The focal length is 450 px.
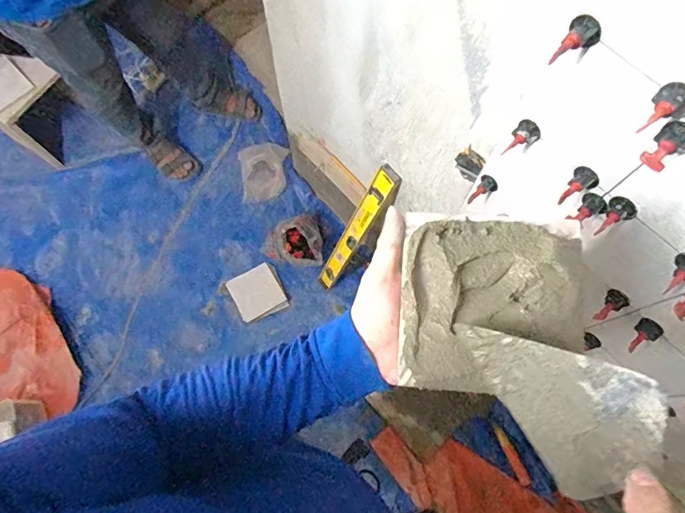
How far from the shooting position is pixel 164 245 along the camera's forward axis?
1581 millimetres

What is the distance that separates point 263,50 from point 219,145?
1.221ft

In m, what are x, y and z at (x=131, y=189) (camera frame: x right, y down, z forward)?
(-0.761, -0.242, 1.632)

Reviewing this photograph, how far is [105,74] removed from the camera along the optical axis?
4.340 feet

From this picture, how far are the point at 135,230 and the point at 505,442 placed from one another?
1.391 meters

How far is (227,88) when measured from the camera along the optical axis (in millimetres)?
1690

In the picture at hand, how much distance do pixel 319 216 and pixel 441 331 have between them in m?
1.251

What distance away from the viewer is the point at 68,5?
1.003 metres

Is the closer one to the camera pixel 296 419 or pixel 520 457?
pixel 296 419

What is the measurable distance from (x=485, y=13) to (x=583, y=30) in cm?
15.9

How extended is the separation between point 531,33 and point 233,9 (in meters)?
1.792

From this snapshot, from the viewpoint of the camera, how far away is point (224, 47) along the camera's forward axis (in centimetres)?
169.9

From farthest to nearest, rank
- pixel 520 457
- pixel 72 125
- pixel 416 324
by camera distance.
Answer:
pixel 72 125
pixel 520 457
pixel 416 324

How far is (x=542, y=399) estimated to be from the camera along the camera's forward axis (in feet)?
1.003

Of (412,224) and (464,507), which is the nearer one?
(412,224)

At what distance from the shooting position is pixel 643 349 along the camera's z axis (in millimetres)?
649

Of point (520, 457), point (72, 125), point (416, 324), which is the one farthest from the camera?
point (72, 125)

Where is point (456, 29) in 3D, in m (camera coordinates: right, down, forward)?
(0.150, -0.299, 0.595)

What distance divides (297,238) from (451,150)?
78.5 cm

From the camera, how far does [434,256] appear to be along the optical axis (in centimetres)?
37.7

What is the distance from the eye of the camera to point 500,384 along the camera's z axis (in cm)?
32.6

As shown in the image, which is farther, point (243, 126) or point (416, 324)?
point (243, 126)

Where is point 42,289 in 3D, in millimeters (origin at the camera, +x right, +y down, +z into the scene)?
(-979, 108, 1477)
